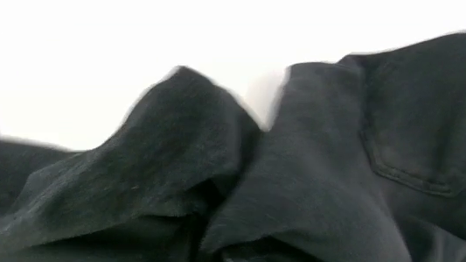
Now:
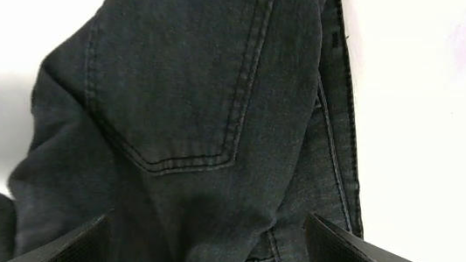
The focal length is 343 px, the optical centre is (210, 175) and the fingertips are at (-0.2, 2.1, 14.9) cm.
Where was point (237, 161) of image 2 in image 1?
[458, 196]
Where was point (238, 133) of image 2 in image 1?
out of view
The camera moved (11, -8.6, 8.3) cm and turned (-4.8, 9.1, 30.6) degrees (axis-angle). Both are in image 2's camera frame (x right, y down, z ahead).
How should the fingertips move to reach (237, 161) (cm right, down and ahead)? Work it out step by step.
Same point in image 1: (458, 196)
Lens distortion: small
Corrected for the turn = (458, 196) rotated by (4.8, -9.1, -30.6) degrees = (359, 62)
Shift in x = 359 - 237 = 122 px
Pixels from centre = 359 - 210 = 149 px
Depth = (focal length * move right - pixels from centre * move ahead) / shift = (343 * 11 - 149 * 8.3) / 122 = (3773 - 1236.7) / 122 = 2536.3 / 122 = 20.8 cm
Right of the camera = (x - centre x) * depth / focal length = (237 - 210) * 20.8 / 343 = 1.6 cm
Down from the camera = (y - centre y) * depth / focal length = (161 - 175) * 20.8 / 343 = -0.8 cm
Offset = (right, down, depth) - fingertips = (1.6, -0.8, 20.8) - (-0.2, 2.1, 14.9) = (1.8, -2.9, 5.9) cm
Between the fingers? no
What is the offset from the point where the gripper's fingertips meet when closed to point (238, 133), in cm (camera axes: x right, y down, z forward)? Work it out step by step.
Same point in image 1: out of view, so can't triangulate
Depth: about 20.0 cm
Right of the camera = (x - centre x) * depth / focal length = (238 - 210) * 20.0 / 343 = 1.6 cm
Down from the camera = (y - centre y) * depth / focal length = (133 - 175) * 20.0 / 343 = -2.4 cm
Offset = (right, down, depth) - fingertips = (1.6, -2.4, 20.0) - (-0.2, 2.1, 14.9) = (1.8, -4.5, 5.1) cm
Between the fingers? no
